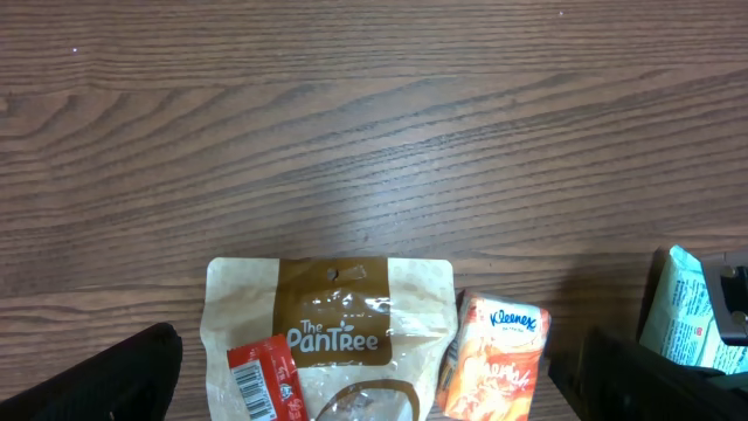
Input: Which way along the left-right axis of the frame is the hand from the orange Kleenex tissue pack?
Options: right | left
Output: left
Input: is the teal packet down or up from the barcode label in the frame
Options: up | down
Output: up
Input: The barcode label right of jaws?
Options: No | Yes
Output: No
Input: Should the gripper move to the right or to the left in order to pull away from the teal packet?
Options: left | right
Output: left
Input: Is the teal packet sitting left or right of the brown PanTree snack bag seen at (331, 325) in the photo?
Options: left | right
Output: right
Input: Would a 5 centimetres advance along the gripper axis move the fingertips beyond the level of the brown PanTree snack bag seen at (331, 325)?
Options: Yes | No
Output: No
